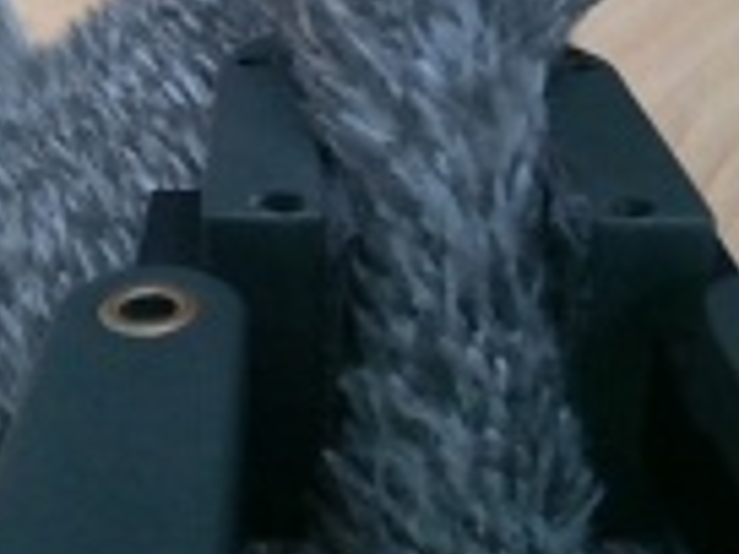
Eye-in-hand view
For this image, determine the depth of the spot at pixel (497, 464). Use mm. 85
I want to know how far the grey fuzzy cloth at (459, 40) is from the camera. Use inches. 3.6
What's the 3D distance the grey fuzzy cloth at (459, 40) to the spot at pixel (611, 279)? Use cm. 2.3
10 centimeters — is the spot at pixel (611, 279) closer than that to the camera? Yep
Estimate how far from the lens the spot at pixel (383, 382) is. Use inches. 3.4
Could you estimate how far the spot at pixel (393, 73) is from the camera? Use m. 0.092
